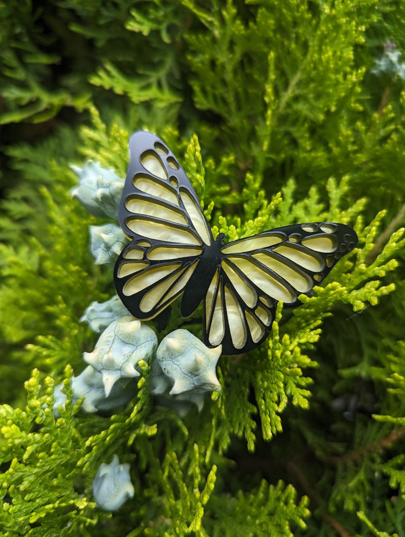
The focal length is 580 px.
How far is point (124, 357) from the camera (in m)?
0.140
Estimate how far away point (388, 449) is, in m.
0.180
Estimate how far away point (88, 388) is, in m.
0.151
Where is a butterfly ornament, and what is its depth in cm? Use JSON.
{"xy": [208, 260], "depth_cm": 14.4}
